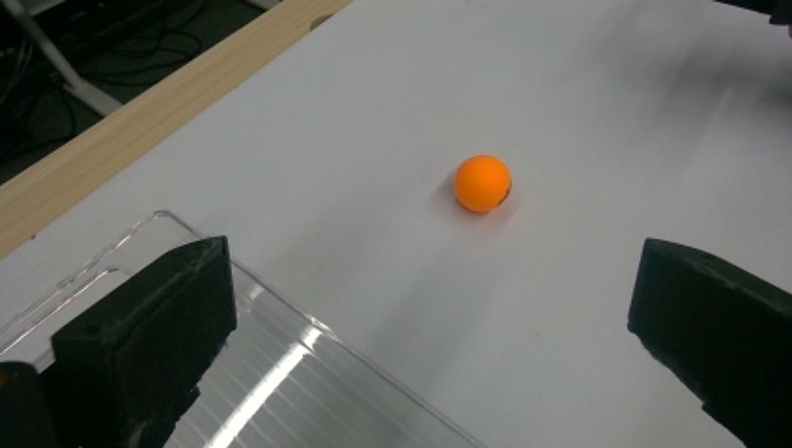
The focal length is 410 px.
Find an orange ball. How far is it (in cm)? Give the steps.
Pixel: (482, 183)
Opposite edges: (452, 183), (510, 183)
Span in pixels = 510 − 452 = 58 px
Physical span ≈ 4.0 cm
Depth = focal length × physical span ÷ span in pixels = 410 × 4.0 ÷ 58 = 28.3 cm
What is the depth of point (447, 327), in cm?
26.1
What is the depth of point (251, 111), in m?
0.370
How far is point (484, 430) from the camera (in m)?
0.229
